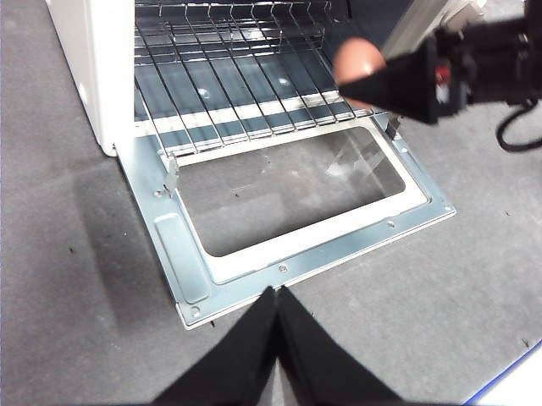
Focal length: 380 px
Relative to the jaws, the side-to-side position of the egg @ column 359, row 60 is 0.067 m right.
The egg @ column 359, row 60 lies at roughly 0.322 m from the camera.
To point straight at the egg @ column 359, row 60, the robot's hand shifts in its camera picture up.
